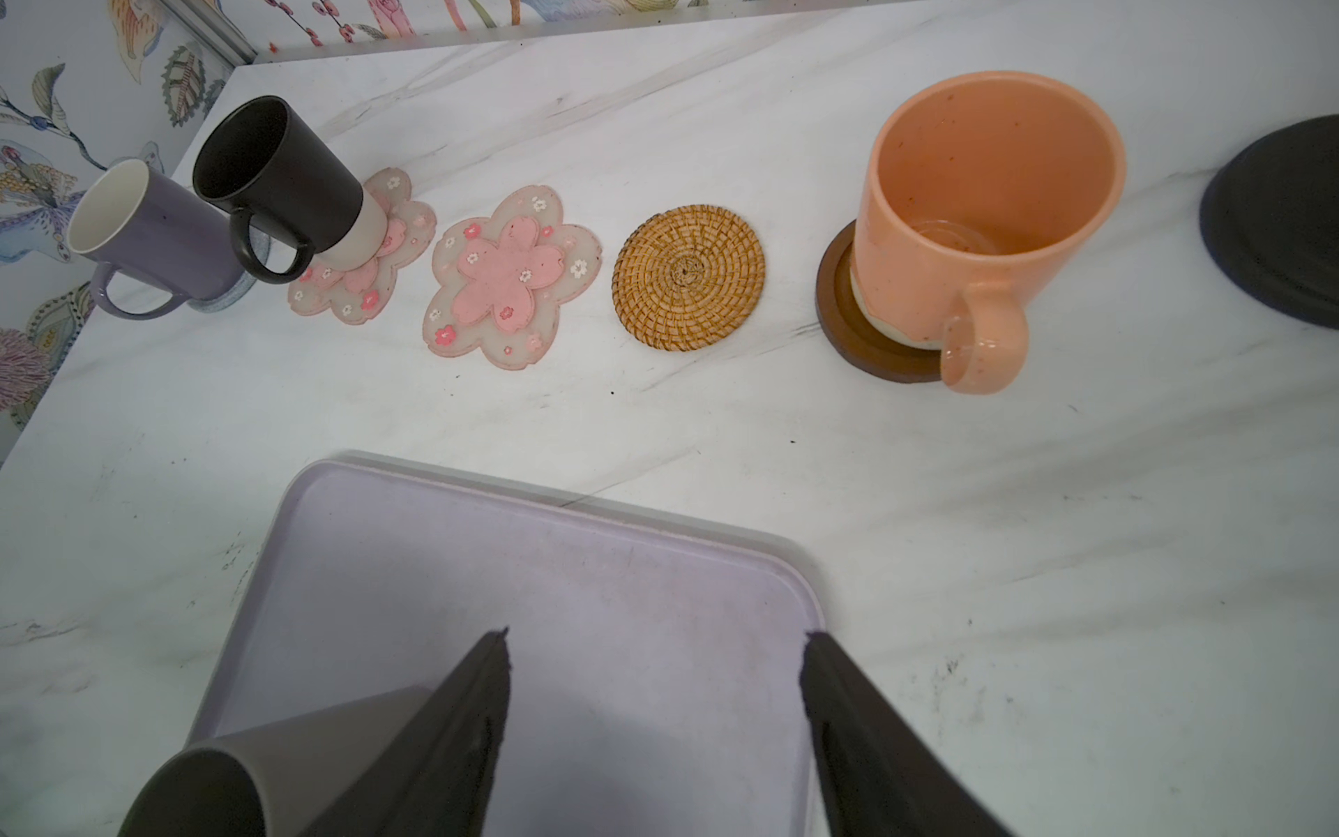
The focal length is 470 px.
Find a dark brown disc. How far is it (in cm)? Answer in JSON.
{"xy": [870, 356], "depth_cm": 26.9}
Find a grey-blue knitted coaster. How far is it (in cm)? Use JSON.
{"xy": [234, 294], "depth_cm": 44.9}
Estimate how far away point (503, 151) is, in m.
0.418
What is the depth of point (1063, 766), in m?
0.204
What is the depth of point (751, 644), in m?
0.246
